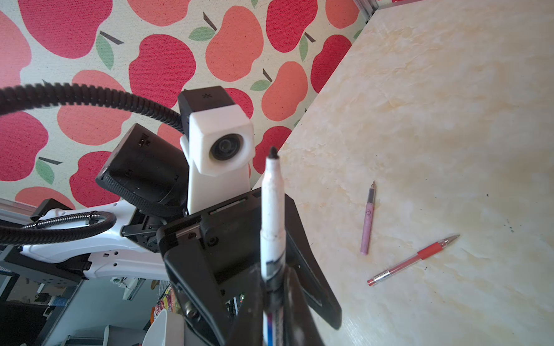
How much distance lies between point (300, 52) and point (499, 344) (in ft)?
2.24

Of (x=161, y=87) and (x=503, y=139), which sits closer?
(x=503, y=139)

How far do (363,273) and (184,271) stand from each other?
316mm

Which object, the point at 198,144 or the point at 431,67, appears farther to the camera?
the point at 431,67

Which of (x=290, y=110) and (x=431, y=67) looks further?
(x=290, y=110)

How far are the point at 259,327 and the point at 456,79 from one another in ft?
1.56

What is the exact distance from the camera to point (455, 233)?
11.31 inches

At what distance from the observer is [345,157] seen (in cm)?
47.2

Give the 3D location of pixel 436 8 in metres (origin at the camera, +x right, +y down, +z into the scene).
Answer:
(0.354, -0.343, 0.451)

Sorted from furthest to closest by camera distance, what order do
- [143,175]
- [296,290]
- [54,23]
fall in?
[54,23], [143,175], [296,290]

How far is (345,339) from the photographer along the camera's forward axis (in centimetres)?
33.5

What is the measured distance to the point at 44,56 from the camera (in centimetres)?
43.1

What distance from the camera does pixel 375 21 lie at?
59.1 centimetres

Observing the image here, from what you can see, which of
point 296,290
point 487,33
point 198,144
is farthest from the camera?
point 487,33

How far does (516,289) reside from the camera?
23.5cm

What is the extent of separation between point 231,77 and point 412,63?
45.2 centimetres

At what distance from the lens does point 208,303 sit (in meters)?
0.11

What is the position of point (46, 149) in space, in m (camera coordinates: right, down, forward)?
(-0.578, -0.055, 0.509)

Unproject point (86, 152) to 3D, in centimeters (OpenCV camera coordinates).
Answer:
(-50.9, -5.2, 54.5)

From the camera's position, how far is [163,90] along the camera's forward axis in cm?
54.6

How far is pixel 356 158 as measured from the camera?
0.45m

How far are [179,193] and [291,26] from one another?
60.0 centimetres

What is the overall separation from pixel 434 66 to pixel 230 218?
475mm
